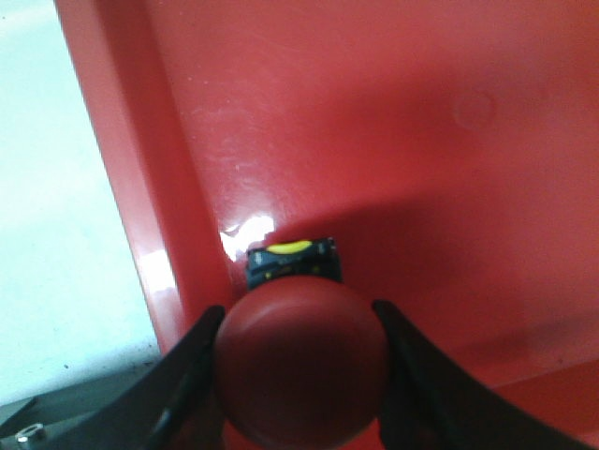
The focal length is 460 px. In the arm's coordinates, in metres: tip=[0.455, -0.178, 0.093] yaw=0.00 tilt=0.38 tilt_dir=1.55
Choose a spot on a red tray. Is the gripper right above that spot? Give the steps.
Red tray: at (423, 133)
Spot straight below the gripper: (308, 340)
Error right in the image: about 0.049 m
Error up in the image: about 0.065 m
Image right, in the arm's axes = (cos(yaw), sin(yaw)) = (cos(0.00), sin(0.00)) = (1.000, 0.000)
Image up, in the arm's axes = (-sin(yaw), cos(yaw)) = (0.000, 1.000)
Move = error right * image right + error up * image up = 0.049 * (1.000, 0.000) + 0.065 * (0.000, 1.000) = (0.049, 0.065) m
Target = tip + move = (0.455, -0.178) + (0.049, 0.065) = (0.504, -0.113) m
Length of the move = sqrt(0.049^2 + 0.065^2) = 0.081 m
Lined up (within 0.02 m)? 0.081 >= 0.02, so no
